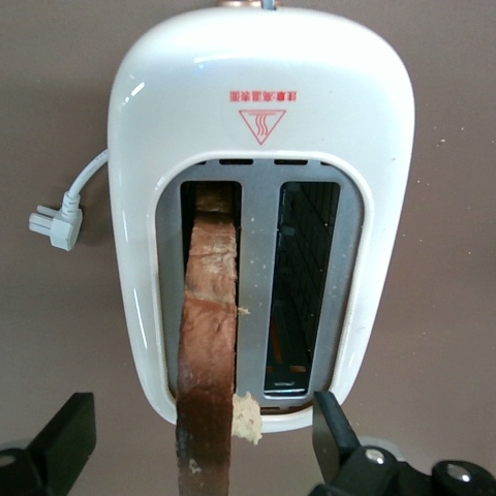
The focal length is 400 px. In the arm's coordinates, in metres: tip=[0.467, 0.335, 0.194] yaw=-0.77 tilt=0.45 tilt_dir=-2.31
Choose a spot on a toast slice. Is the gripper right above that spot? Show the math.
Toast slice: at (211, 311)
Where the gripper would land: (204, 403)
Error right in the picture ~ 0.005 m
Error up in the picture ~ 0.052 m
Picture right, in the arm's axes = (cos(yaw), sin(yaw)) = (cos(-0.77), sin(-0.77)) = (0.718, -0.696)
Picture up, in the arm's axes = (-sin(yaw), cos(yaw)) = (0.696, 0.718)
Move = error right * picture right + error up * picture up = 0.005 * (0.718, -0.696) + 0.052 * (0.696, 0.718) = (0.040, 0.034) m
Target = tip + move = (0.467, 0.335) + (0.040, 0.034) = (0.507, 0.369) m
Length of the move = sqrt(0.040**2 + 0.034**2) = 0.052 m
Lined up (within 0.02 m)? 0.052 >= 0.02, so no
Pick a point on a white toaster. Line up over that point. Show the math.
White toaster: at (256, 63)
Where the gripper would land: (204, 403)
Error right in the picture ~ 0.024 m
Error up in the picture ~ 0.123 m
Picture right, in the arm's axes = (cos(yaw), sin(yaw)) = (cos(-0.77), sin(-0.77)) = (0.718, -0.696)
Picture up, in the arm's axes = (-sin(yaw), cos(yaw)) = (0.696, 0.718)
Move = error right * picture right + error up * picture up = 0.024 * (0.718, -0.696) + 0.123 * (0.696, 0.718) = (0.103, 0.072) m
Target = tip + move = (0.467, 0.335) + (0.103, 0.072) = (0.570, 0.407) m
Length of the move = sqrt(0.103**2 + 0.072**2) = 0.126 m
Already lined up (within 0.02 m)? 0.126 >= 0.02, so no
